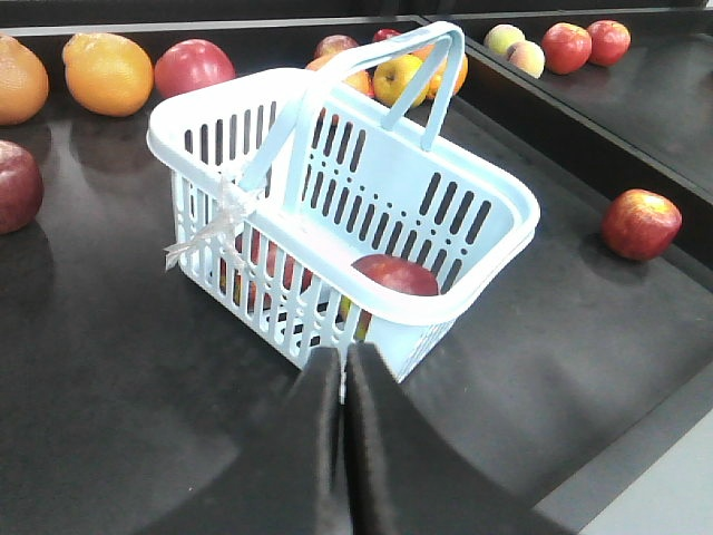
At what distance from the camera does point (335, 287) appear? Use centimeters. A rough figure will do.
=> about 33 centimeters
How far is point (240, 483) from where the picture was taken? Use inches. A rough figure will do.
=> about 3 inches
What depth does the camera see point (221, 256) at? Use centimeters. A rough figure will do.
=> about 43 centimeters
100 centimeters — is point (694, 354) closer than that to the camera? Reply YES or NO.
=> YES
